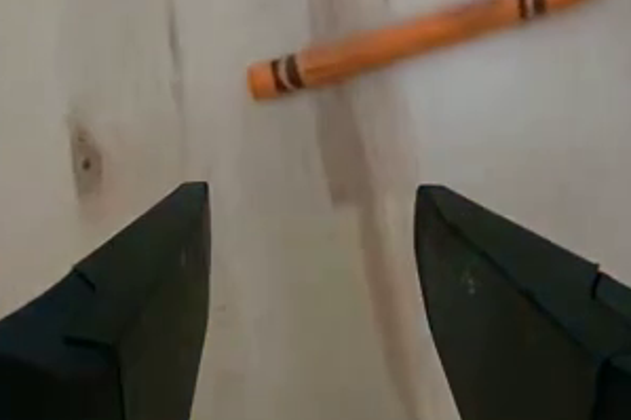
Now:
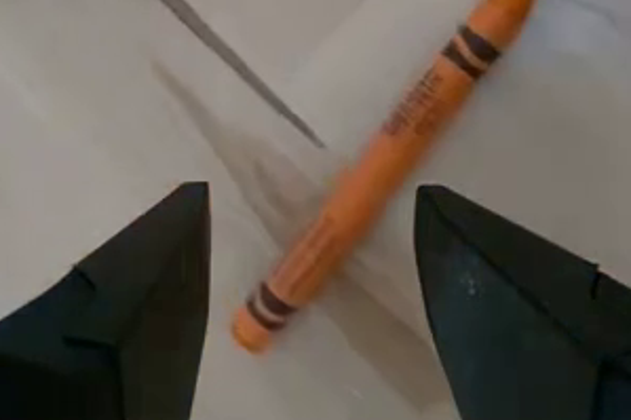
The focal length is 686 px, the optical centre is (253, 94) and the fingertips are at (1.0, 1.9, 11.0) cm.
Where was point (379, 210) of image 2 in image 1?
[405, 57]
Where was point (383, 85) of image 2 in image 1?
out of view
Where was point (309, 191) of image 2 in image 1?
[357, 21]
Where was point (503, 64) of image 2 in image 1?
[544, 21]
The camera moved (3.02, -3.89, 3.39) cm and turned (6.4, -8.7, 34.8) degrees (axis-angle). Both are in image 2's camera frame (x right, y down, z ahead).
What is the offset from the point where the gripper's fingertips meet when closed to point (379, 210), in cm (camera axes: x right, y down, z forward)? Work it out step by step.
Match in image 1: (405, 57)
Lens distortion: small
With the camera's turn undone = (405, 57) rotated by (-6.4, 8.7, -34.8) degrees = (483, 15)
Disparity in y = 15 - 210 = -195 px
Pixels from centre = 15 - 94 = -79 px
Depth = (focal length * move down - pixels from centre * move ahead) / disparity = (686 * (-3.89) - (-79) * 3.39) / (-195) = (-2668.54 - (-267.81)) / (-195) = -2400.73 / (-195) = 12.3 cm
Right of the camera = (x - centre x) * depth / focal length = (379 - 253) * 12.3 / 686 = 2.3 cm
Down from the camera = (y - centre y) * depth / focal length = (210 - 94) * 12.3 / 686 = 2.1 cm
From the fingertips = (right, down, depth) - fingertips = (2.3, 2.1, 12.3) - (1.0, 1.9, 11.0) = (1.3, 0.2, 1.3) cm
Would the fingertips close on that exact spot? maybe
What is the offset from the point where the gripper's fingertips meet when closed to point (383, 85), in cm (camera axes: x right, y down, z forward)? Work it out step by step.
Match in image 1: out of view, so can't triangulate
Estimated depth ~ 13.0 cm
Right of the camera = (x - centre x) * depth / focal length = (383 - 253) * 13.0 / 686 = 2.5 cm
Down from the camera = (y - centre y) * depth / focal length = (85 - 94) * 13.0 / 686 = -0.2 cm
From the fingertips = (right, down, depth) - fingertips = (2.5, -0.2, 13.0) - (1.0, 1.9, 11.0) = (1.5, -2.1, 2.0) cm
Would the fingertips close on that exact spot? no
